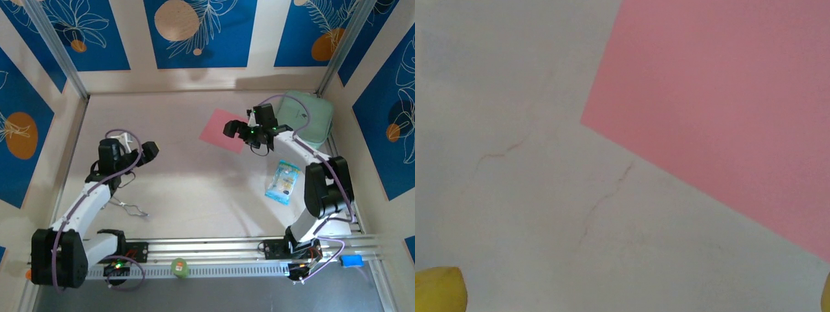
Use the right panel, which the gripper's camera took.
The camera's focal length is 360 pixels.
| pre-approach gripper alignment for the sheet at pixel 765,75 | 6.7 cm to the right; 2.4 cm up. |
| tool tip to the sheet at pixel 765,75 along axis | 12.9 cm. |
